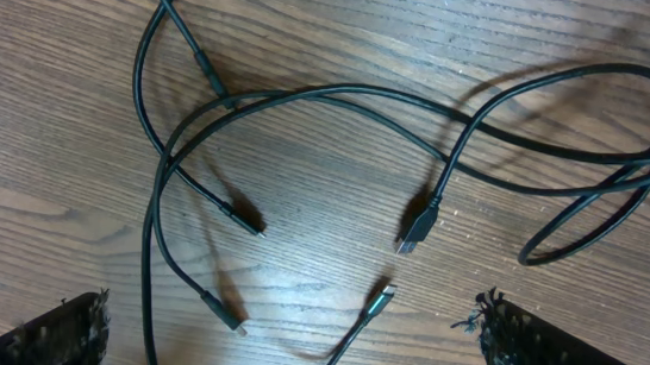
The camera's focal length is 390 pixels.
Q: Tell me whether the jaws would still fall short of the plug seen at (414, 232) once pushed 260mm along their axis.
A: no
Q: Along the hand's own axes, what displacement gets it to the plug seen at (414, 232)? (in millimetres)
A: 74mm to the right, 66mm down, 135mm forward
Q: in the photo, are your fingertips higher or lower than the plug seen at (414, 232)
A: lower
